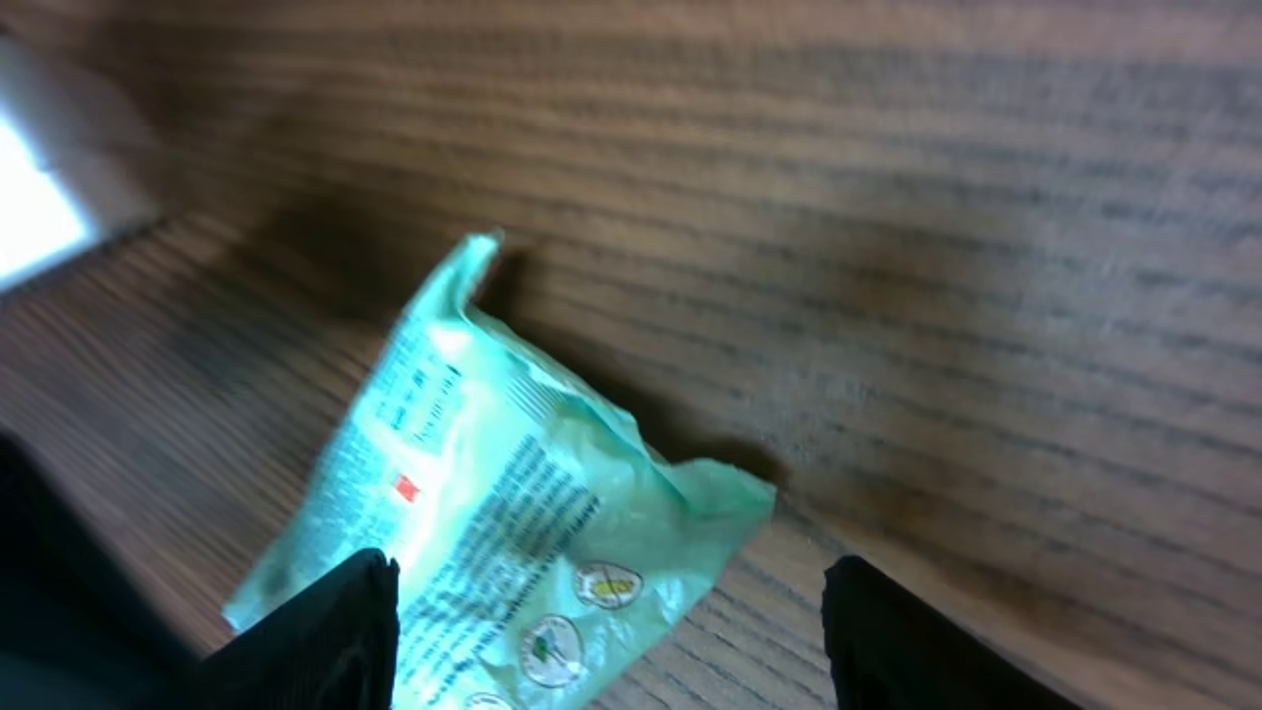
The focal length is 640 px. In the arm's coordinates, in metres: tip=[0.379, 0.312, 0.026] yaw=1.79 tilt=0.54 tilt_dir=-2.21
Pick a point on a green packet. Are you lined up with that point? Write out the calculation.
Green packet: at (562, 541)
Where the gripper would land: (655, 556)
Error right in the picture ≈ -0.016 m
Error up in the picture ≈ 0.001 m
Picture right, in the arm's axes = (cos(yaw), sin(yaw)) = (cos(1.79), sin(1.79)) = (-0.217, 0.976)
Picture up, in the arm's axes = (-sin(yaw), cos(yaw)) = (-0.976, -0.217)
Move = error right × picture right + error up × picture up = -0.016 × (-0.217, 0.976) + 0.001 × (-0.976, -0.217) = (0.002, -0.016) m
Goal = tip + move = (0.379, 0.312) + (0.002, -0.016) = (0.381, 0.296) m
Distance to move = √(0.002² + (-0.016)²) = 0.016 m
Lined up (within 0.02 m)? 0.016 < 0.02, so yes
